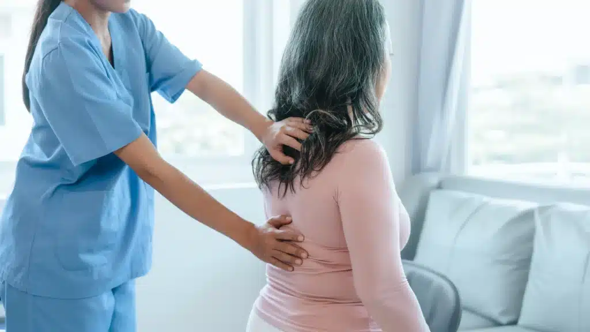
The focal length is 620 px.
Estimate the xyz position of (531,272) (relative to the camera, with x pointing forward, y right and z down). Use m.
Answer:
(2.04, 0.78, 0.35)

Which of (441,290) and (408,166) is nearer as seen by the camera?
(441,290)

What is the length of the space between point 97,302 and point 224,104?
1.86ft

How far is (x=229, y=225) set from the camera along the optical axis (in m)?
1.19

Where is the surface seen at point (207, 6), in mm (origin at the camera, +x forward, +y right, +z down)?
(2701, -385, -701)

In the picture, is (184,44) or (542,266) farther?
(184,44)

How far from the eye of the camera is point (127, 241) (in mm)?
1365

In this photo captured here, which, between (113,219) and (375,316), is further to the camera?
(113,219)

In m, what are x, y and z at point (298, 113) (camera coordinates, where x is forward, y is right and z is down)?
(1.22, 0.01, -0.10)

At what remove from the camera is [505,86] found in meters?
2.59

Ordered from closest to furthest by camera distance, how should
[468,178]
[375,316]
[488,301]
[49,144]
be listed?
[375,316] → [49,144] → [488,301] → [468,178]

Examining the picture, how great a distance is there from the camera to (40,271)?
1.25m

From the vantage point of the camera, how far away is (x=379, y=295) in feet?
3.38

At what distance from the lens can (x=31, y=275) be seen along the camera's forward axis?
1247mm

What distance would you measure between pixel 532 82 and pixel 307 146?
66.4 inches

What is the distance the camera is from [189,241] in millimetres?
2400

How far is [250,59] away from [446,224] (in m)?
1.13

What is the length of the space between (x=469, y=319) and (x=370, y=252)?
131cm

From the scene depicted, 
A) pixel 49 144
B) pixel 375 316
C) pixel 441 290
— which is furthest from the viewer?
pixel 441 290

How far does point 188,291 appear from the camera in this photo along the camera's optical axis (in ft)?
7.96

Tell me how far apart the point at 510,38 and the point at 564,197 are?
2.53ft

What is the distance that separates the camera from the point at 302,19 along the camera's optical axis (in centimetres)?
120

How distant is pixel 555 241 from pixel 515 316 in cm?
31
